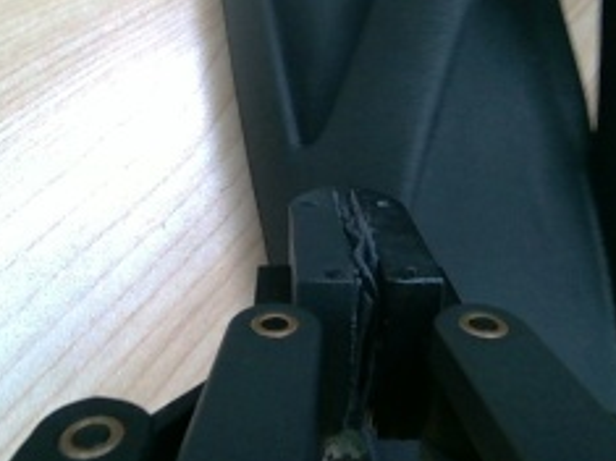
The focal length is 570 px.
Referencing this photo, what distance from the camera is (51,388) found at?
0.13 metres

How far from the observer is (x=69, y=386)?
0.13 meters

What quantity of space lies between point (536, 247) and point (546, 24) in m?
0.09

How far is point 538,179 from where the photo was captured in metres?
0.18

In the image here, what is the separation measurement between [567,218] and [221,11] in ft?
0.41

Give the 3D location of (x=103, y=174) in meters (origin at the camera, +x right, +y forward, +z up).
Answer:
(-0.053, 0.145, 0.015)

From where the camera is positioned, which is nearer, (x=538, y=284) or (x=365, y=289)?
(x=365, y=289)

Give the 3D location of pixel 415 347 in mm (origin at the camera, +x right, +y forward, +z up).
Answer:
(15, 81, -17)

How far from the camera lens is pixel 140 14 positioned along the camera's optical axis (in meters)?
0.16

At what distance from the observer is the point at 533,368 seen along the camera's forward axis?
0.07m

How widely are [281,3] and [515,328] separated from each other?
128mm

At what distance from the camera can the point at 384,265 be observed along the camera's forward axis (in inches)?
3.25

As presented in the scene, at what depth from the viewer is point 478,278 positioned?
0.17 m

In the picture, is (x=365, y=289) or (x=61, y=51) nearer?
(x=365, y=289)

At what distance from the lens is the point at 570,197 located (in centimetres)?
18.3

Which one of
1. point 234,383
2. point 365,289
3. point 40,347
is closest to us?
point 234,383

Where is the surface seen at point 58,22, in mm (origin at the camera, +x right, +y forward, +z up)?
(-68, 152, 57)

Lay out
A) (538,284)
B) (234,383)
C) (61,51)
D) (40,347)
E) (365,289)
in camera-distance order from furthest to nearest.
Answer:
(538,284), (61,51), (40,347), (365,289), (234,383)

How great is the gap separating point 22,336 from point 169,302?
1.36 inches

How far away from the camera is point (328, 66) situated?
164mm

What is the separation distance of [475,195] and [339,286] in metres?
0.11

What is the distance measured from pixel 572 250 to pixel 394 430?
0.381 ft

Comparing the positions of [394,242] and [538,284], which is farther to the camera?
[538,284]
